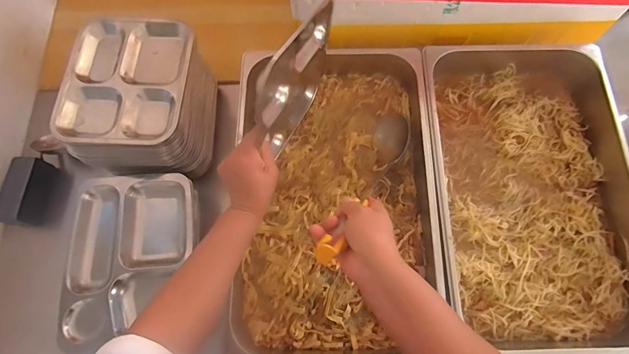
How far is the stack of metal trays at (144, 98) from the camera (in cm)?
64.5
